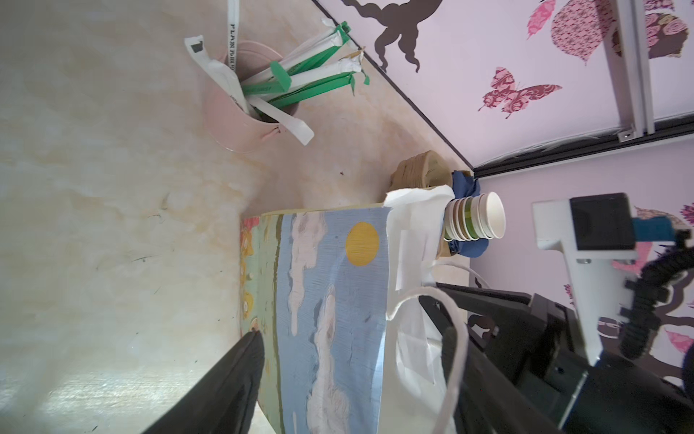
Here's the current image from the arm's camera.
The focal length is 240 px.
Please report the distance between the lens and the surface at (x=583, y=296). Roughly 147 mm
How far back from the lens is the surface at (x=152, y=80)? Roughly 310 mm
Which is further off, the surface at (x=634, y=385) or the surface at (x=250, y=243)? The surface at (x=250, y=243)
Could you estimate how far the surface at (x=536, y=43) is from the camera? Roughly 536 mm
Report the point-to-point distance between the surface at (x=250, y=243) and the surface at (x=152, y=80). Roughly 231 mm
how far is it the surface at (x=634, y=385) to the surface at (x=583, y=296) Roughly 46 mm
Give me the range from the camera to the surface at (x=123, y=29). Roughly 296 mm
